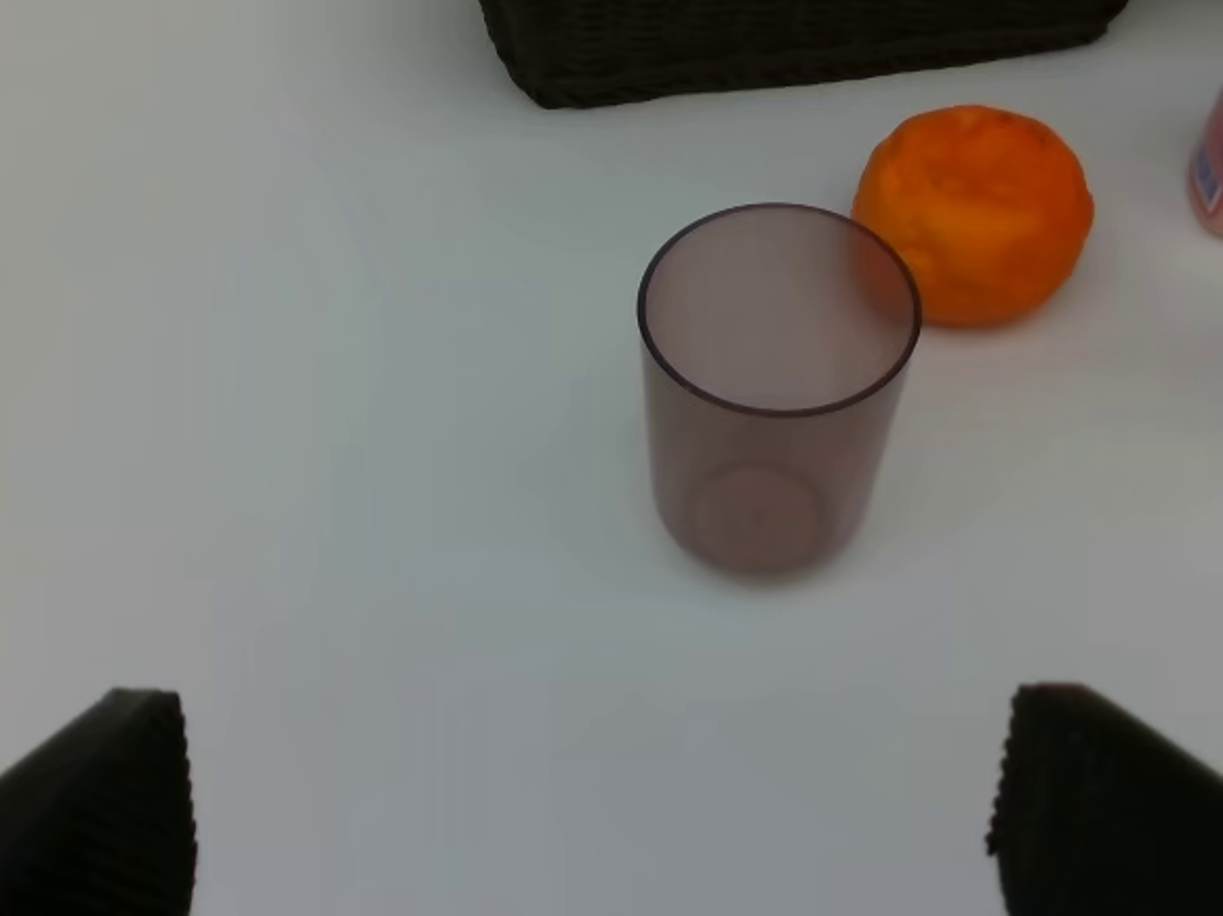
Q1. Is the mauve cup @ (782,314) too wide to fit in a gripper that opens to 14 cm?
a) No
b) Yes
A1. a

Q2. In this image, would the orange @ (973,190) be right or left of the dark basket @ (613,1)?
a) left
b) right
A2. b

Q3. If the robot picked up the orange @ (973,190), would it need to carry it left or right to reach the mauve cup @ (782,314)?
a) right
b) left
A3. b

